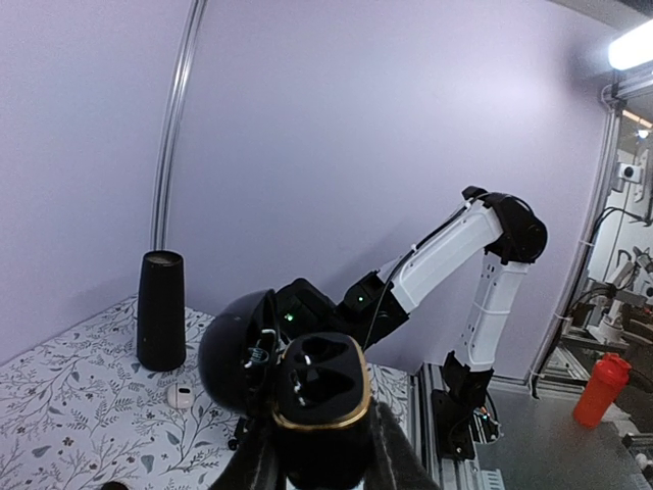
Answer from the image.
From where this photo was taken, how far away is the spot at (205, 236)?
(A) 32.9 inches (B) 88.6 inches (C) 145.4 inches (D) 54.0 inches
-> A
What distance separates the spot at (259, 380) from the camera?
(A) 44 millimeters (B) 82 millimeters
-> B
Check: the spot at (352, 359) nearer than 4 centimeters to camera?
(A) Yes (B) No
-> B
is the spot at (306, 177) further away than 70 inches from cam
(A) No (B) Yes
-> A
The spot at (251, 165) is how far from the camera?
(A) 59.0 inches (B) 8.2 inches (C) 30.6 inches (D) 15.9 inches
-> C
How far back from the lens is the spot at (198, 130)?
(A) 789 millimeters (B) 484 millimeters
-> A
